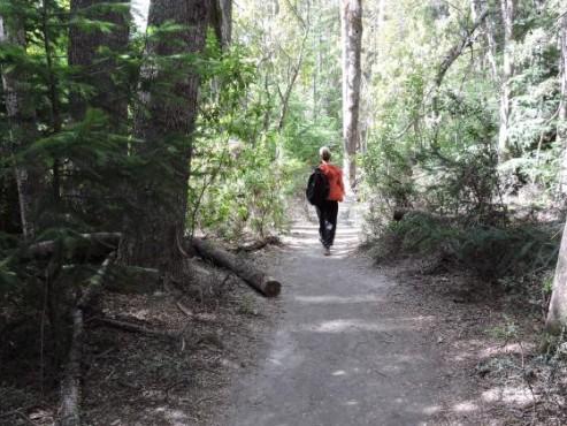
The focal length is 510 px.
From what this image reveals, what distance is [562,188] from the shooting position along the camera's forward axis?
8.63m

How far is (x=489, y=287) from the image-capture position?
6761 millimetres

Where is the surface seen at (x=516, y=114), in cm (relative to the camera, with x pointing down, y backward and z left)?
(-250, -1275, -593)

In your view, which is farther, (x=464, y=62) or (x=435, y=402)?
(x=464, y=62)

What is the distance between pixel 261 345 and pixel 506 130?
30.4ft

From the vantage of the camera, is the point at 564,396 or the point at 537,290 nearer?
the point at 564,396

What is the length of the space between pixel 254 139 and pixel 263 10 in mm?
15768

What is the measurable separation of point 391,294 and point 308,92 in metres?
37.3

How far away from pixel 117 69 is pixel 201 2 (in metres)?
3.07

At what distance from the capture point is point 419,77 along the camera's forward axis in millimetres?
9874

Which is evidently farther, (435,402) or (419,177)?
(419,177)

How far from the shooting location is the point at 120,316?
18.5 ft

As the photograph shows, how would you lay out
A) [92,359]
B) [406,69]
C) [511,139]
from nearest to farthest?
1. [92,359]
2. [511,139]
3. [406,69]

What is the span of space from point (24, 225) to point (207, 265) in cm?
408

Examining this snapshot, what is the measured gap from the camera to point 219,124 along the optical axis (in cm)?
851

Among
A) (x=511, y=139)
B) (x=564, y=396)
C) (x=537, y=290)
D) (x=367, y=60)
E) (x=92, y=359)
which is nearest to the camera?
(x=564, y=396)

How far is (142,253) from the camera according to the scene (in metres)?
6.40

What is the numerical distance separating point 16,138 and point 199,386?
101 inches

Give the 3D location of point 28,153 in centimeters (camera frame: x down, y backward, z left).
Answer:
(-37, -325, 158)

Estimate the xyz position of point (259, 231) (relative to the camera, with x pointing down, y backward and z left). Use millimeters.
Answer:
(411, -11125, 517)

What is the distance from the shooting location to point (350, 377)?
4911mm

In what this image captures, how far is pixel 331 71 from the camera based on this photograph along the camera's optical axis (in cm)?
4137

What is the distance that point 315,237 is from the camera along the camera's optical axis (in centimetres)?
1285
